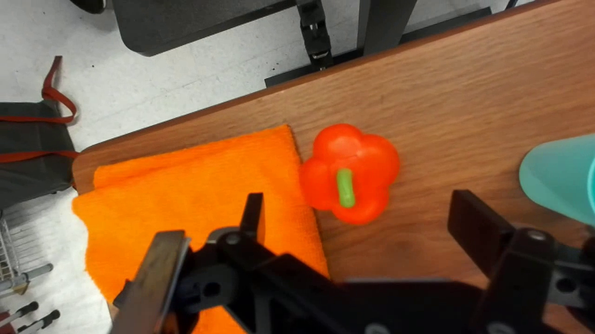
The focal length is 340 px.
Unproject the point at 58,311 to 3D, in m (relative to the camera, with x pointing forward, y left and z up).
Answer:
(1.103, 0.776, -0.465)

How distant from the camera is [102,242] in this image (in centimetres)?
23.5

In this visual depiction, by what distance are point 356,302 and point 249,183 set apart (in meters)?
0.147

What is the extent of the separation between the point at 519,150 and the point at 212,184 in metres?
0.191

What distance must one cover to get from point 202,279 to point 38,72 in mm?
1296

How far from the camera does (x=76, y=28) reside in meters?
1.056

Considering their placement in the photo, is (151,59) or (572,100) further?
(151,59)

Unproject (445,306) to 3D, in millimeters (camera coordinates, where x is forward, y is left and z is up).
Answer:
(86, -37, -35)

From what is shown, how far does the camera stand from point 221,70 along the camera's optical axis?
0.997 meters

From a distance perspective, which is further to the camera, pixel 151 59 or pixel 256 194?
pixel 151 59

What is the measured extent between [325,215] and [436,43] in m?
0.129

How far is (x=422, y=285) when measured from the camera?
9.4 centimetres

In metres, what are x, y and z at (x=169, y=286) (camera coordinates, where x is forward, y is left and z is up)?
(0.091, 0.034, -0.032)

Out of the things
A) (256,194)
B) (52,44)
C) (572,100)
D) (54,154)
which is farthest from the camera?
(52,44)

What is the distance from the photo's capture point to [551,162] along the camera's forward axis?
6.55 inches

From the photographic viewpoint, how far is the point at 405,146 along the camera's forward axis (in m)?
0.217

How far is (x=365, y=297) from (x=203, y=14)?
0.886ft

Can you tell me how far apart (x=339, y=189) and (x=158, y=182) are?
0.129 meters

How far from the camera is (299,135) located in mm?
227

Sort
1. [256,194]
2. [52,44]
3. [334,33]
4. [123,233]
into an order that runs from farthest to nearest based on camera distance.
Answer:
1. [52,44]
2. [334,33]
3. [123,233]
4. [256,194]

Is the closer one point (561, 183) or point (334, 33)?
point (561, 183)

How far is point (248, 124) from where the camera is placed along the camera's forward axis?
0.760 feet

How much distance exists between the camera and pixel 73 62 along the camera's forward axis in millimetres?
1062
